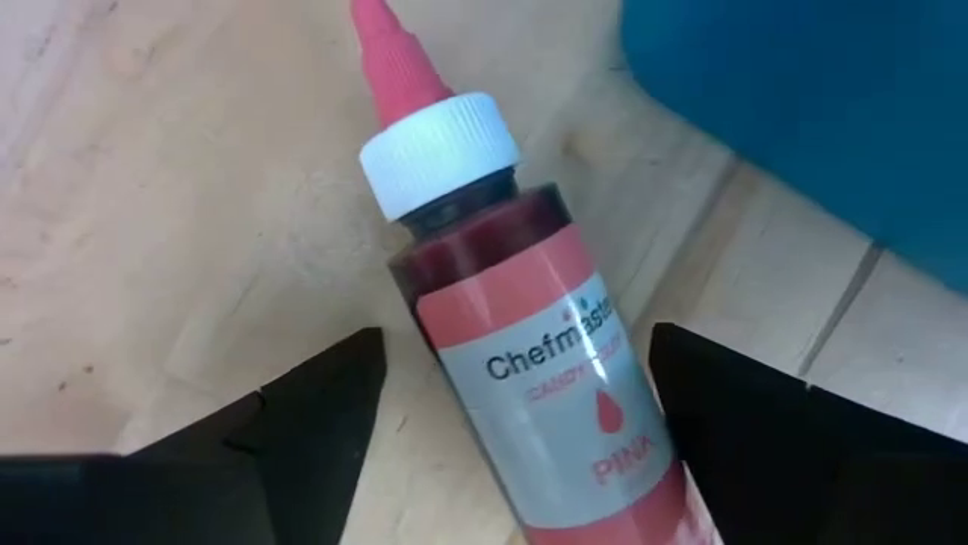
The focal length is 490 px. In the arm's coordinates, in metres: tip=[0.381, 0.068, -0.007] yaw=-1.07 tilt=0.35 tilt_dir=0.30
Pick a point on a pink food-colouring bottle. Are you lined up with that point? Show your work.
Pink food-colouring bottle: pixel (522, 341)
Where the gripper would land: (530, 352)
Error right in the picture ≈ -0.007 m
Error up in the picture ≈ 0.007 m
Picture right, in the arm's axes = (cos(yaw), sin(yaw)) = (cos(-1.07), sin(-1.07)) = (0.480, -0.877)
Picture up, in the arm's axes = (-sin(yaw), cos(yaw)) = (0.877, 0.480)
Move = error right × picture right + error up × picture up = -0.007 × (0.480, -0.877) + 0.007 × (0.877, 0.480) = (0.003, 0.009) m
Goal = tip + move = (0.381, 0.068) + (0.003, 0.009) = (0.384, 0.077) m
Length of the move = √(0.003² + 0.009²) = 0.009 m
Lined up (within 0.02 m)? 0.009 < 0.02, so yes
